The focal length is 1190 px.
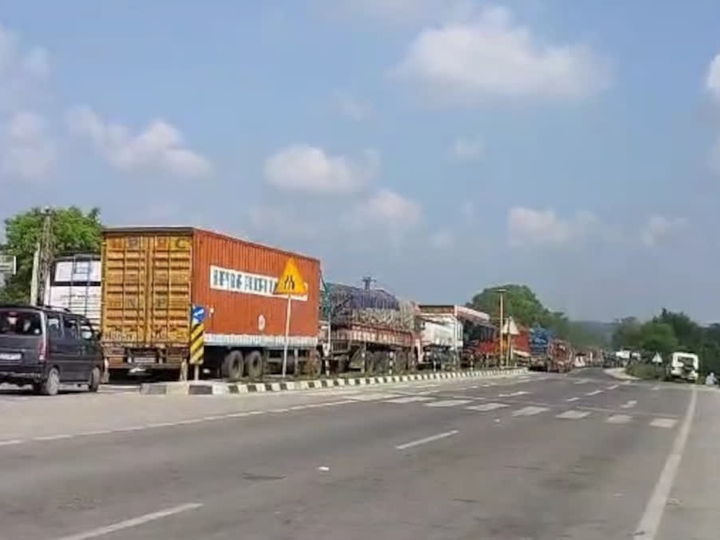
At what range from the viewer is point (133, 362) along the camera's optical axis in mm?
31673

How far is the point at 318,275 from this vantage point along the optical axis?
41.9 meters

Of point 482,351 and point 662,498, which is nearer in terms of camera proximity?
point 662,498

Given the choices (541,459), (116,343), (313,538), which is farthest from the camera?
(116,343)

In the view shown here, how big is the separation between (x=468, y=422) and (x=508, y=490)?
10.2 metres

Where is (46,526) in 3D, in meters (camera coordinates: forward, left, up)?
(8.98, 2.35, -1.92)

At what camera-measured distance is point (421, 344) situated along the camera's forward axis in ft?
183

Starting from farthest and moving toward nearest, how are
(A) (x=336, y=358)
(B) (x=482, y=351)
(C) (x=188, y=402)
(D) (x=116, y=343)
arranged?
(B) (x=482, y=351) > (A) (x=336, y=358) > (D) (x=116, y=343) > (C) (x=188, y=402)

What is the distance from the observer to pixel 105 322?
32.0 m

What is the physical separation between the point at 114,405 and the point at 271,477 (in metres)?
10.9

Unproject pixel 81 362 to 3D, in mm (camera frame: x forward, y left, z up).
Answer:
(26488, 6168, -2055)

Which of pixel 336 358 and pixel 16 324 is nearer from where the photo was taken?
pixel 16 324

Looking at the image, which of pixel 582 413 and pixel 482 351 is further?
pixel 482 351

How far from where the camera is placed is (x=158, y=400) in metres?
25.0

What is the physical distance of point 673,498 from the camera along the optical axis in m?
12.7

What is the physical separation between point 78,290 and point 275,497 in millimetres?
23512

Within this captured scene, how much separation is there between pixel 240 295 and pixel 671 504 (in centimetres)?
2333

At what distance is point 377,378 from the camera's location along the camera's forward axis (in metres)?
40.7

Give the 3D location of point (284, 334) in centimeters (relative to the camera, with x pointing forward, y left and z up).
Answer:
(3755, 238, -205)

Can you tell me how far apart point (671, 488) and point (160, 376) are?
75.4ft

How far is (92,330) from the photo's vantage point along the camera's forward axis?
27125mm

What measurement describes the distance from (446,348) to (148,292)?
103 feet

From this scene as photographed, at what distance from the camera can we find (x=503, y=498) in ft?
38.8
